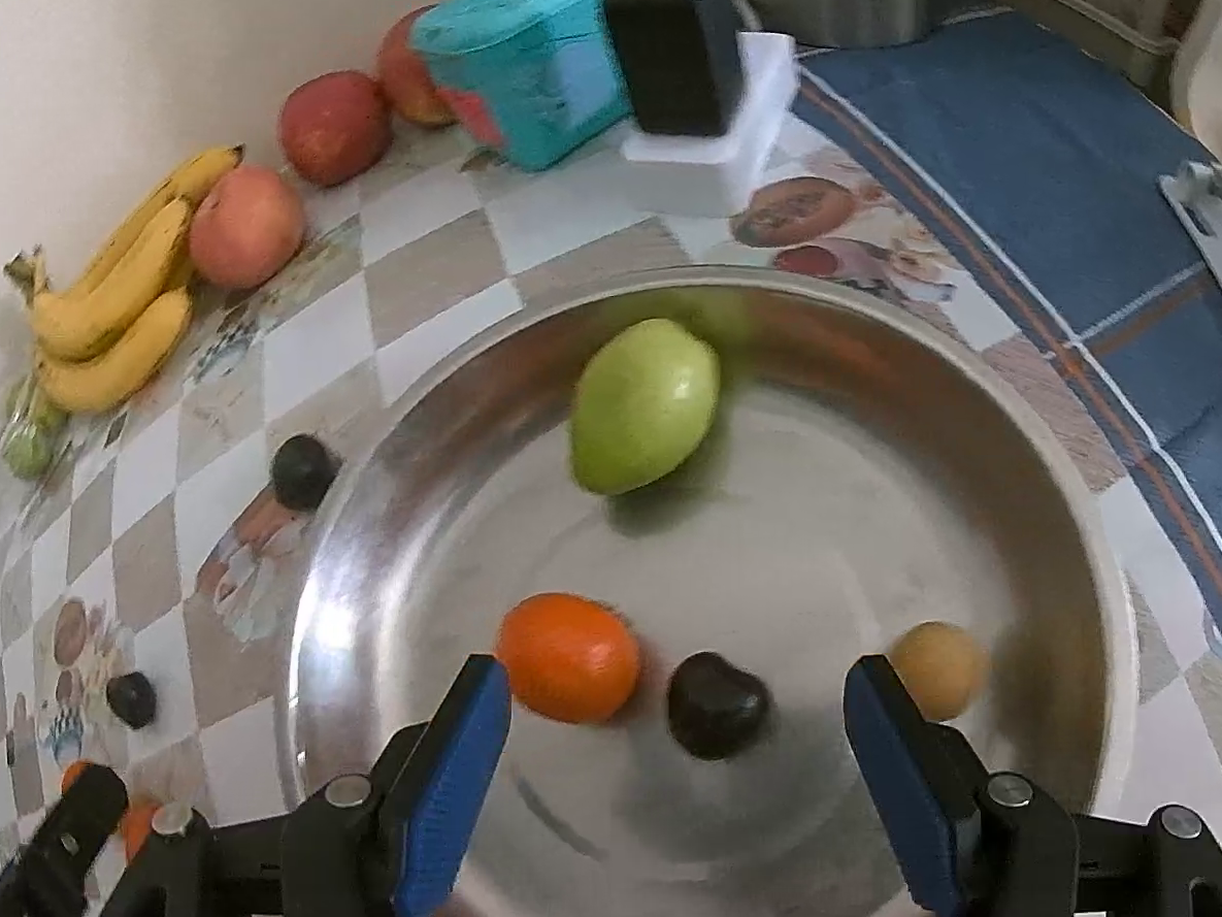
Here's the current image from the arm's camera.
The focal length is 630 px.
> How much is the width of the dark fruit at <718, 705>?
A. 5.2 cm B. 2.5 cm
B. 2.5 cm
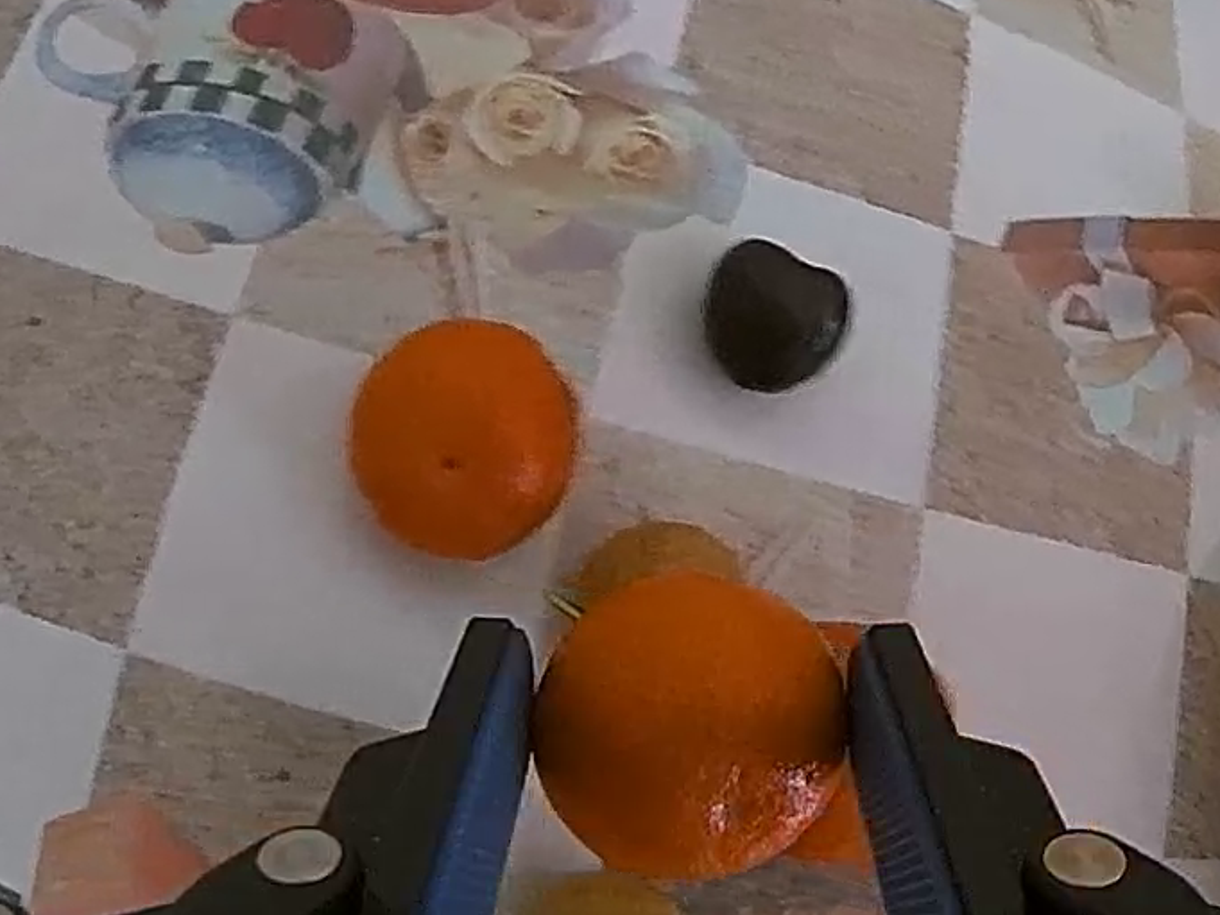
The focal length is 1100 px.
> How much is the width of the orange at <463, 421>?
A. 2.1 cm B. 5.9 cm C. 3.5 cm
C. 3.5 cm
